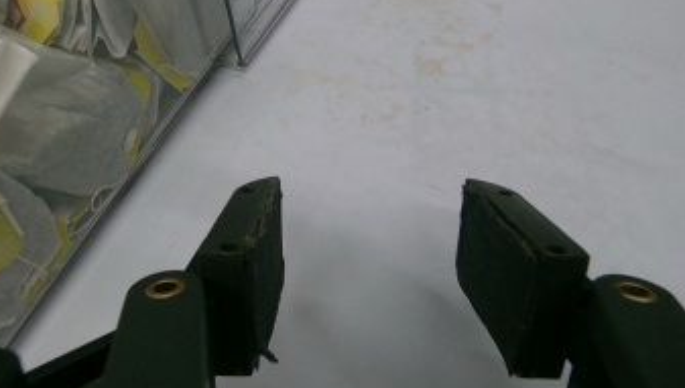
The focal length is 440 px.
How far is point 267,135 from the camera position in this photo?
0.496 ft

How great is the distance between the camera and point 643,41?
0.177 m

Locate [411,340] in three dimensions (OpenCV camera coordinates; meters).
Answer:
(0.017, 0.037, 0.112)

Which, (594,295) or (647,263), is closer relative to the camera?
(594,295)

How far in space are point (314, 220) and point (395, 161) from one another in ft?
0.110

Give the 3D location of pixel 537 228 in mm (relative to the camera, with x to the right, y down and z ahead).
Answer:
(33, 6, 75)

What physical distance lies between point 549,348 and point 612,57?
0.144 metres

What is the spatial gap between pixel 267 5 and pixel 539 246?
0.164 meters

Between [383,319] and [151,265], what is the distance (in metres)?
0.067

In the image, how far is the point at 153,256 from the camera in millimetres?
125

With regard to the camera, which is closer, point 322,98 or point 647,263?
point 647,263

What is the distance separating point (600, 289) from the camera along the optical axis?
6.6cm

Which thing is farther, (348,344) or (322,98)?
(322,98)

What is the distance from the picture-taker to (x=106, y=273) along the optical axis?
0.123 meters

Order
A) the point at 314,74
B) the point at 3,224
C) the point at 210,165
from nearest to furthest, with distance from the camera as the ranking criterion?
the point at 3,224 → the point at 210,165 → the point at 314,74

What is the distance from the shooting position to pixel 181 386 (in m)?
0.049

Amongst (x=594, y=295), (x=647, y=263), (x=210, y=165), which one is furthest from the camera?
(x=210, y=165)

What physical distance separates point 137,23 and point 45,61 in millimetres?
29

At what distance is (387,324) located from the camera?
0.375 ft

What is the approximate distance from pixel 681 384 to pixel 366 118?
119 millimetres

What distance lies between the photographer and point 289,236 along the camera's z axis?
129 millimetres

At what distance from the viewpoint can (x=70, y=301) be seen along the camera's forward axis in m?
0.118

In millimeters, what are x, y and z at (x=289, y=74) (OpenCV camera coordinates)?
(-20, -46, 168)
